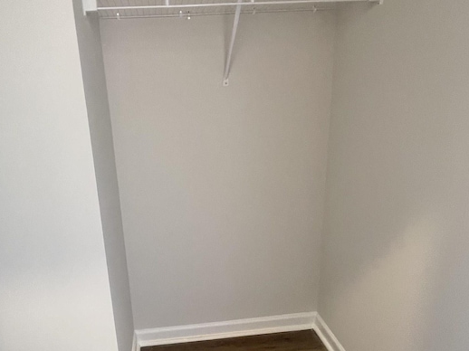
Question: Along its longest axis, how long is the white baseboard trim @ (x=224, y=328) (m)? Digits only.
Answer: 0.87

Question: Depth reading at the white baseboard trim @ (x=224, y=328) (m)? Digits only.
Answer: 2.30

